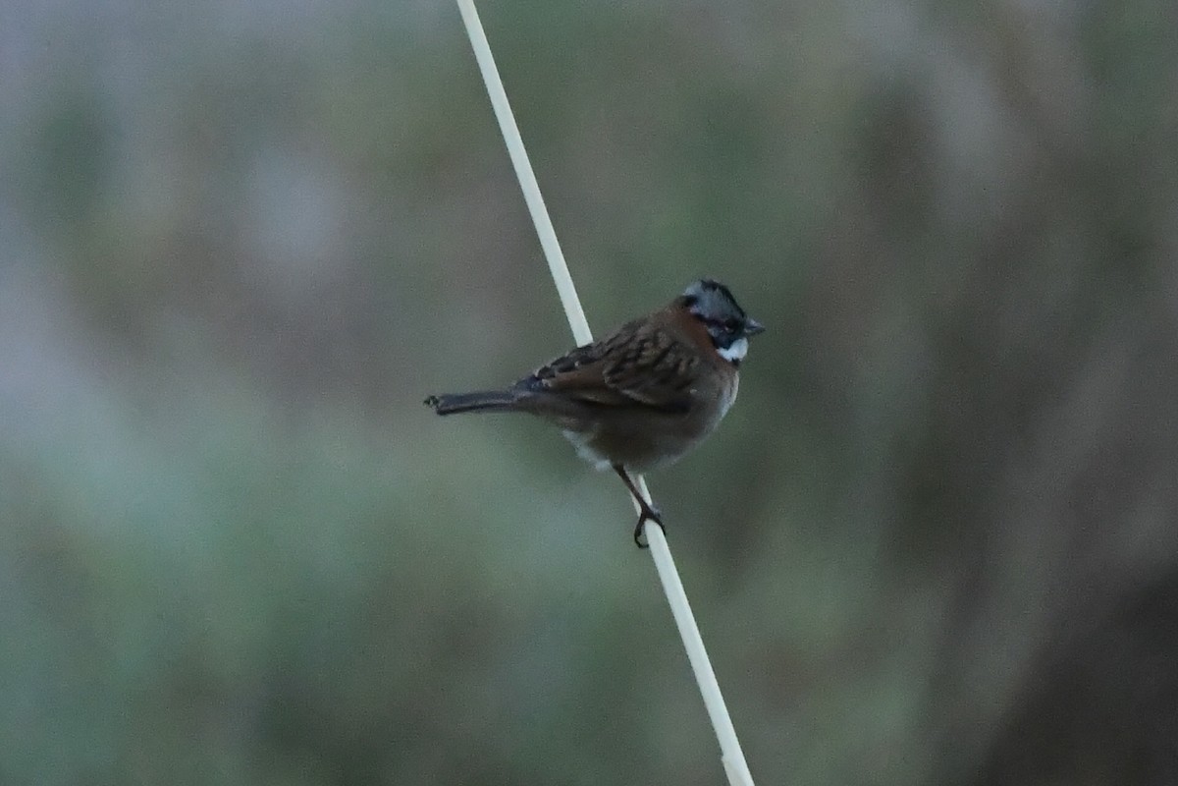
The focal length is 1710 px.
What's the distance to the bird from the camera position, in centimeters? Roughly 67.0cm from the viewpoint.
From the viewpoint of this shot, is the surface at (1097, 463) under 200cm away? yes
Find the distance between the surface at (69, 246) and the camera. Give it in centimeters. I'd estimate 66.9cm.
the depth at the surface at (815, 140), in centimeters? It's 72.5cm away.
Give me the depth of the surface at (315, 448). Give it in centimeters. 68.8cm or so.
